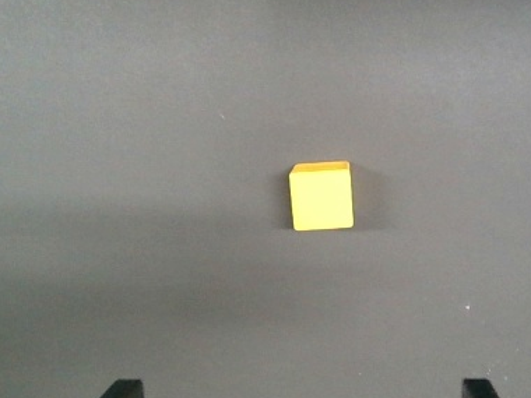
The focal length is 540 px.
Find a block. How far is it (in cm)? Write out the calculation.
Position in the image: (319, 185)
Edge pixels: (290, 198), (352, 194)
Span in the image = sqrt((352 - 290)^2 + (198 - 194)^2) = 62 px
Actual span ≈ 5.1 cm
Depth = focal length * actual span / span in the image = 540 * 5.1 / 62 = 44.4 cm
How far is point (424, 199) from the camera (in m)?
0.496
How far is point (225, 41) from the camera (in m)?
0.470
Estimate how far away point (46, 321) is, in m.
0.532
